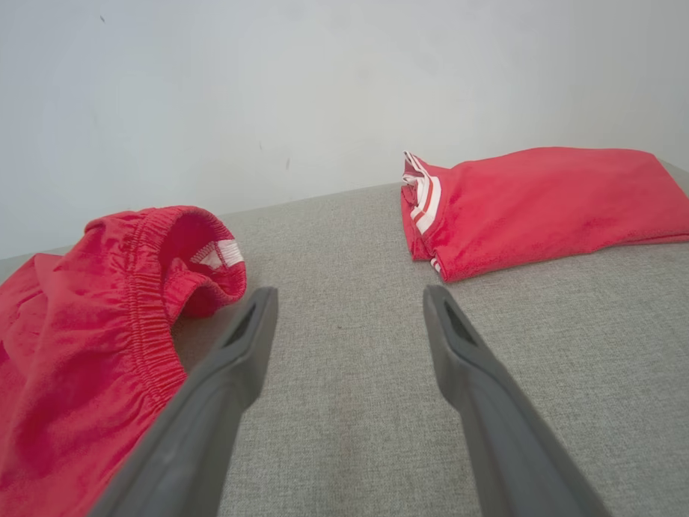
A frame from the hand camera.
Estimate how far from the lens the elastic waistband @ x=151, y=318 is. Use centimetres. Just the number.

18.4

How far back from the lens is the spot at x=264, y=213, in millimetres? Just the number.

410

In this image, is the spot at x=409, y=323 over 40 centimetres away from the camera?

no

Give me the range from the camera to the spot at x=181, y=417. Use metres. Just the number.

0.067

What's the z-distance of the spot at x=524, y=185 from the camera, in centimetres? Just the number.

27.6

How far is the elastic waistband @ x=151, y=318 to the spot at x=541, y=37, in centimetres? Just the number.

54.3

